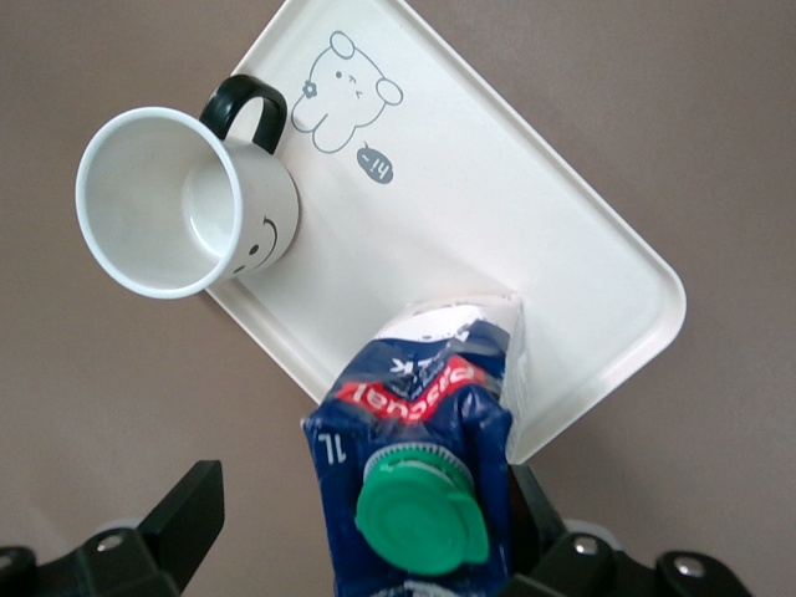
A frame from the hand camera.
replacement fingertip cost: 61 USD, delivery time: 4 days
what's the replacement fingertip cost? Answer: The replacement fingertip costs 61 USD.
tool tip to the milk seen at (x=416, y=423), distance please
Use mm. Reply in plain English. Answer: The straight-line distance between the gripper tips and the milk seen at (x=416, y=423) is 39 millimeters.
How far away from the viewer does the white cup seen at (x=185, y=205) sit in mm? Reply in plain English. Answer: The distance from the camera to the white cup seen at (x=185, y=205) is 322 millimeters.
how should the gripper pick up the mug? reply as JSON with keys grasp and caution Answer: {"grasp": "close on the handle or pinch the rim wall", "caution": "grip gently and keep it steady, it may be breakable"}
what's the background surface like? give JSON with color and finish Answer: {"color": "brownish grey", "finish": "plain and smooth-looking"}
Which way is the white cup seen at (x=185, y=205), left or right of the gripper jaws? Reply in plain English. Answer: From the hand's current position, the white cup seen at (x=185, y=205) is to the left.
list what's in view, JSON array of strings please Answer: ["white mug with black handle", "white rectangular tray", "blue carton with green cap", "black gripper fingers"]
